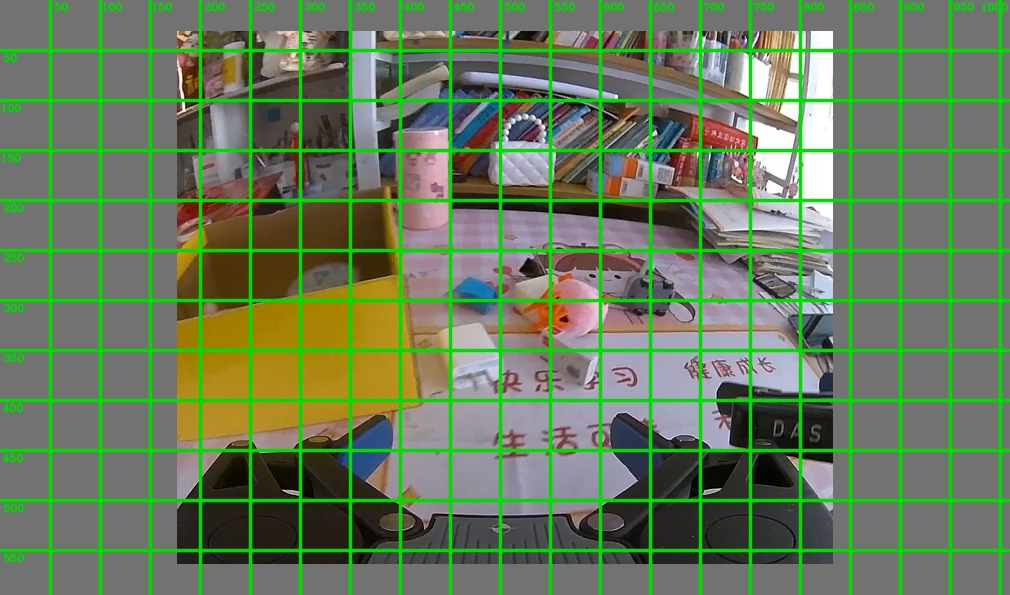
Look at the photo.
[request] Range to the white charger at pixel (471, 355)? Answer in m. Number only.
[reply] 0.287
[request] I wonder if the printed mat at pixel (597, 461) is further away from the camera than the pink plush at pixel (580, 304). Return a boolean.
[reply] False
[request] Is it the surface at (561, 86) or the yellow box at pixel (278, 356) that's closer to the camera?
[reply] yellow box at pixel (278, 356)
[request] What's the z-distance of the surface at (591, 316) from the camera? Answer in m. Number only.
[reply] 0.321
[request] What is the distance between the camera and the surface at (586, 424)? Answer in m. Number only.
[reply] 0.264
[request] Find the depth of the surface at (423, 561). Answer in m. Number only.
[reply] 0.045
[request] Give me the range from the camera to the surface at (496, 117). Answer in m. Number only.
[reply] 0.652
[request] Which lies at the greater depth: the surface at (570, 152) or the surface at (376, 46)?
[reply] surface at (570, 152)
